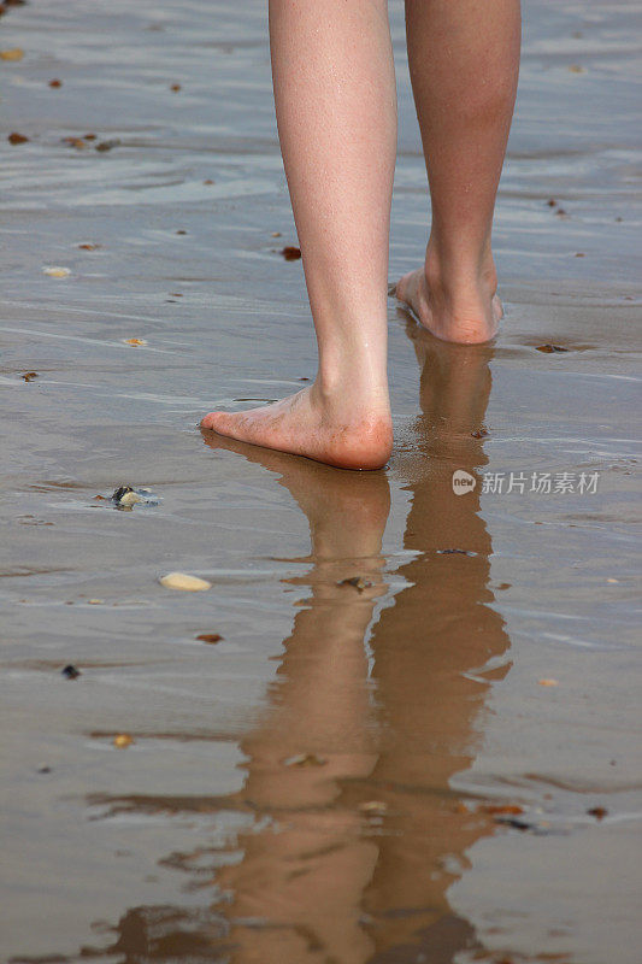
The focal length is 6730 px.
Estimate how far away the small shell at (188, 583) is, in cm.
563.5
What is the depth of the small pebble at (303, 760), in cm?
544.7
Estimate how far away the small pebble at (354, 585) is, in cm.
565.5
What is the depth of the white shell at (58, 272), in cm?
640.7
